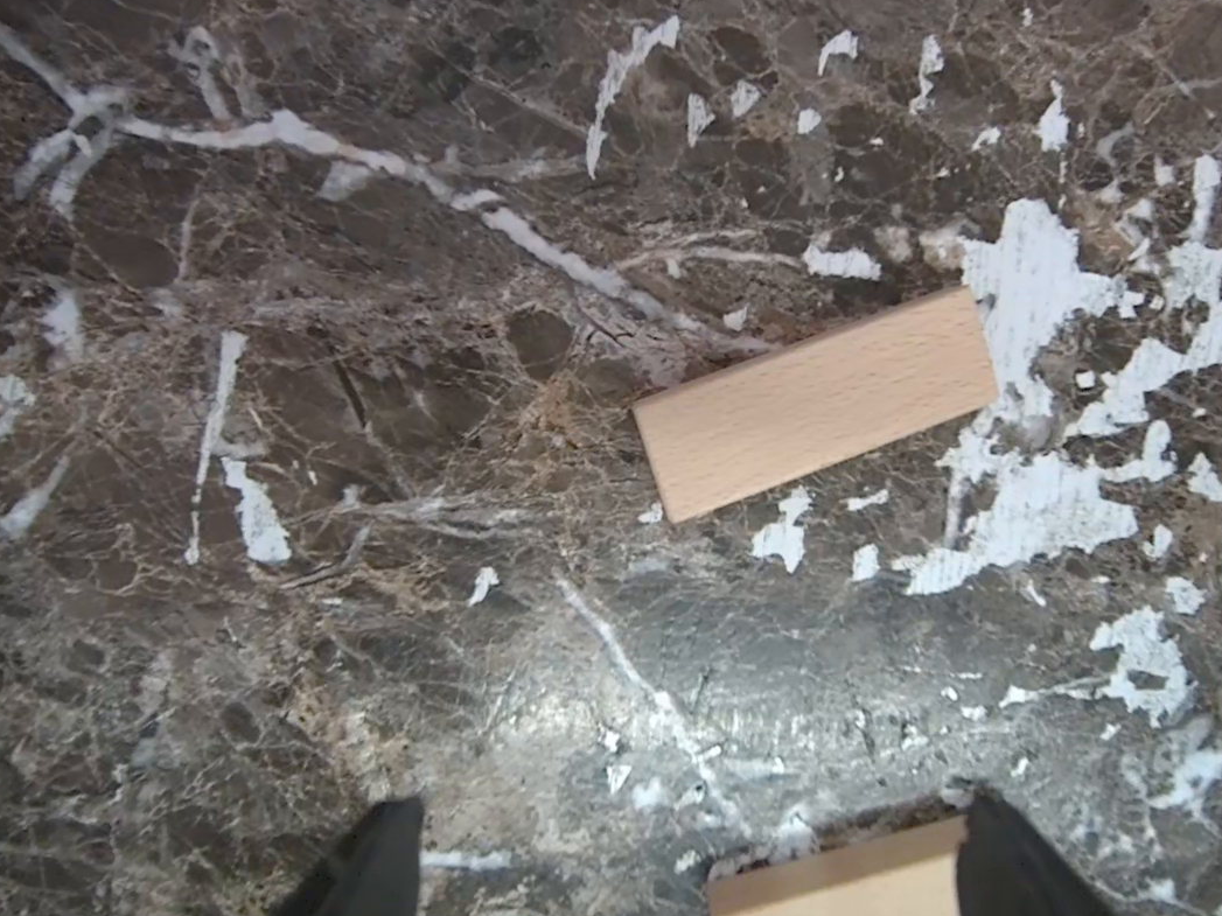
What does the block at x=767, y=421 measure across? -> About 0.029 m across.
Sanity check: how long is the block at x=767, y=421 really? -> I'd put the block at x=767, y=421 at 0.089 m.
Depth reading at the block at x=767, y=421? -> The camera is 0.194 m from the block at x=767, y=421.
